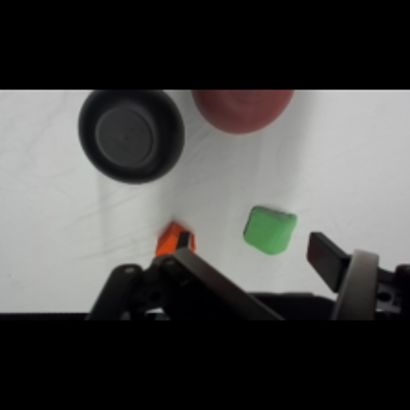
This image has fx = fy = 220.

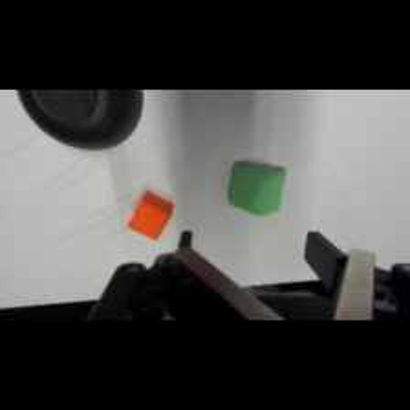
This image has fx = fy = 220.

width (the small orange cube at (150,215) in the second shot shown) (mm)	51
